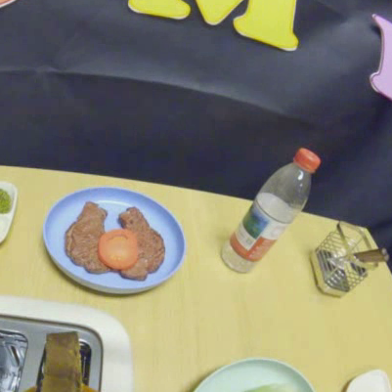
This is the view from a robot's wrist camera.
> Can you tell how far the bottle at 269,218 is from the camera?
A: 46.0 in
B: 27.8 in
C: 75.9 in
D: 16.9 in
D
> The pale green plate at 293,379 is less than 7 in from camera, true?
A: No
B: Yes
A
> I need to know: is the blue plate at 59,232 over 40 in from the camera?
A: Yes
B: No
B
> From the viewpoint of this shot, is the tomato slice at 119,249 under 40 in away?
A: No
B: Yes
B
